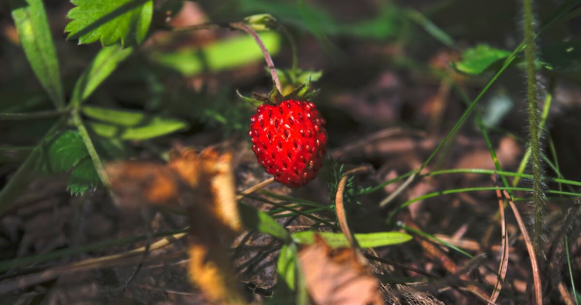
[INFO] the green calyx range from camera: 103 millimeters
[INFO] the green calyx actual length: 13 millimeters
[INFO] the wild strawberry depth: 99 millimeters
